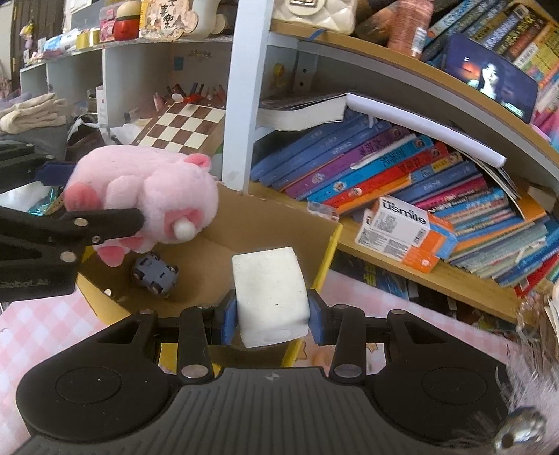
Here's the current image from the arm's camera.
- farther from camera (the small blue toy car near x=155, y=275 vs the open cardboard box near x=266, y=224): open cardboard box
- distance from camera to the white foam block near x=271, y=294 (millimetres): 131
- distance the small blue toy car near x=155, y=275 to the white foam block near x=271, y=294 (millimetres): 219
- the spot at pixel x=184, y=235 distance to camera (millimetres): 158
- depth at the spot at pixel x=123, y=228 (millimetres): 131
- nearer the camera, the spot at pixel x=96, y=323 or the spot at pixel x=346, y=264: spot at pixel x=96, y=323
